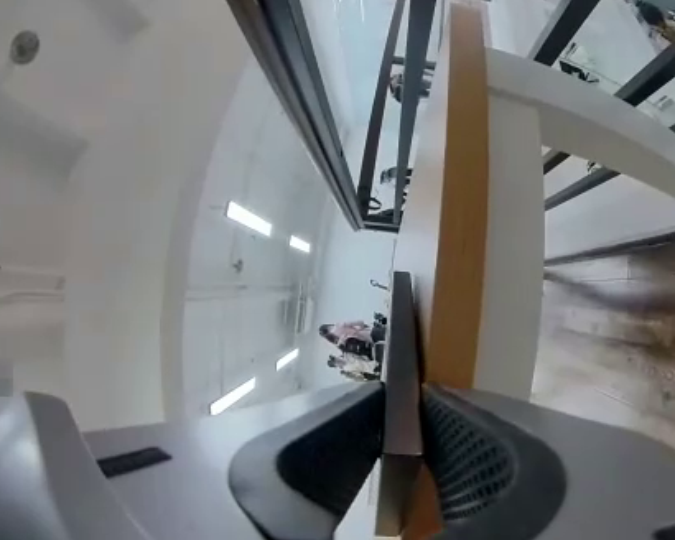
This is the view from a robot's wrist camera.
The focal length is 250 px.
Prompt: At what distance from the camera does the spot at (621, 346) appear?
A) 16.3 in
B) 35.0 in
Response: A) 16.3 in

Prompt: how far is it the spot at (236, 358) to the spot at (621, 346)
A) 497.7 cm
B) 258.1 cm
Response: A) 497.7 cm

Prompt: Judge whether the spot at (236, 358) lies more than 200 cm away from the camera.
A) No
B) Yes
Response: B) Yes

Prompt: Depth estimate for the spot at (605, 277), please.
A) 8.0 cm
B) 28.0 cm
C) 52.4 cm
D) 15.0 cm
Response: C) 52.4 cm

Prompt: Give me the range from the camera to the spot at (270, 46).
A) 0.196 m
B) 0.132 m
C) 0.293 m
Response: C) 0.293 m

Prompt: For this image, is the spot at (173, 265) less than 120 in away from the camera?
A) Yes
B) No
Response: A) Yes

